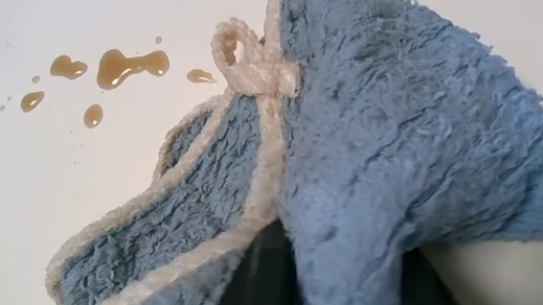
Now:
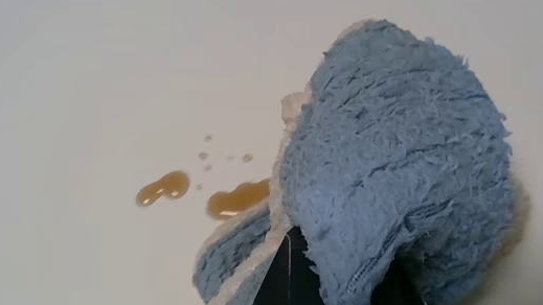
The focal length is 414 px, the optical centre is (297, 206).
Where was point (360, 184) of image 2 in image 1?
moved
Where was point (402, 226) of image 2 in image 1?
moved
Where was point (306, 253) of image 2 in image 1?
on the gripper
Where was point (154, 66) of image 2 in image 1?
out of view
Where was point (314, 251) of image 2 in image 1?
moved
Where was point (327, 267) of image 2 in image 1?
moved
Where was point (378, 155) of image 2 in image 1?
moved
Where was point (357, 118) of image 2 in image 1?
moved
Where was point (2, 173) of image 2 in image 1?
out of view
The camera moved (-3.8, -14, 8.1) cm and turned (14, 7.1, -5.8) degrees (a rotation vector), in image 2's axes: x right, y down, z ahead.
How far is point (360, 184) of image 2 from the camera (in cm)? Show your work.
In image 1: it moved, so can't triangulate
Depth ≈ 8.9 cm
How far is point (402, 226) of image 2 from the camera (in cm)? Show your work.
In image 1: it moved, so can't triangulate
Depth ≈ 8.9 cm
